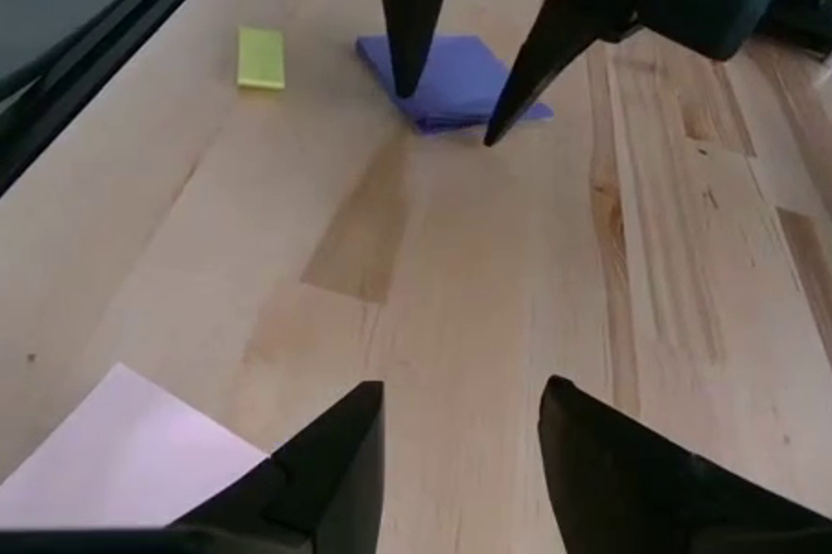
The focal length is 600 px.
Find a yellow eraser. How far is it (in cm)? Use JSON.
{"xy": [258, 54], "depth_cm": 27.9}
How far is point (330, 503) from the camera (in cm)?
6.3
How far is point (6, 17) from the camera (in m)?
0.26
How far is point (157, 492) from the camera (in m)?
0.14
